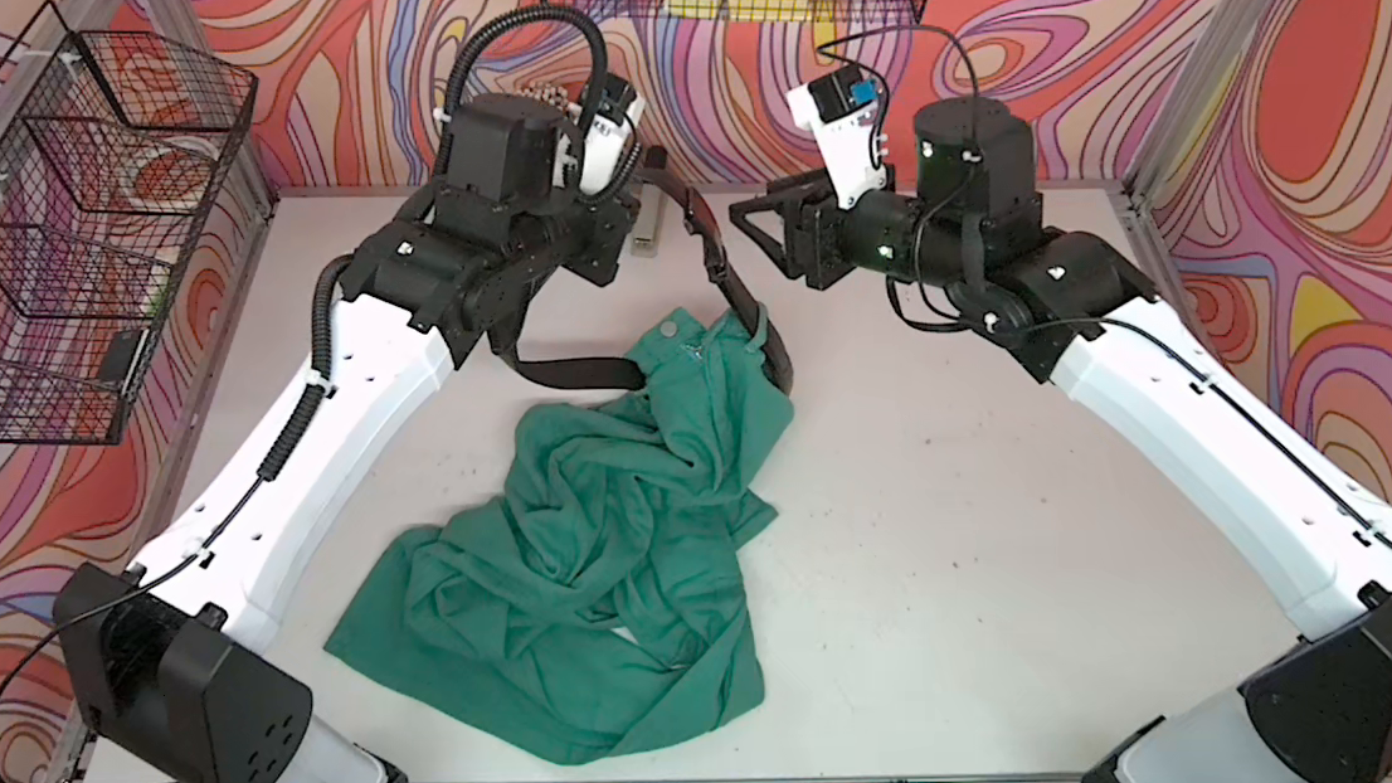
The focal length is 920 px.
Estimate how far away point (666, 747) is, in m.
0.785
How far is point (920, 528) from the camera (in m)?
0.926
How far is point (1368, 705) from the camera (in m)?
0.418
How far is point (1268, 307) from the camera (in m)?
1.017
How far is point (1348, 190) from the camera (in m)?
0.895
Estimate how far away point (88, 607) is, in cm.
41.3
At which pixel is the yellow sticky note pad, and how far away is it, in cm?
(760, 1), 85.3 cm
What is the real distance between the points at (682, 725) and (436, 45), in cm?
78.8
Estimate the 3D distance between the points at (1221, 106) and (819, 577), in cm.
75.8
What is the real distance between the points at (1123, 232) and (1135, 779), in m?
0.758
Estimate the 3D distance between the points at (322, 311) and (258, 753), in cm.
21.8
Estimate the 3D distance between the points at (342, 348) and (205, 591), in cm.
13.4
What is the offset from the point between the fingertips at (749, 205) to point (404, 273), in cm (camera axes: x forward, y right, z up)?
-21.1, -21.5, -5.5
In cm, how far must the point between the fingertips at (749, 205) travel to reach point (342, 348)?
35.2
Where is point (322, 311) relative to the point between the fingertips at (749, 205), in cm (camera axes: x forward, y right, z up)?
-23.5, -25.3, -7.6
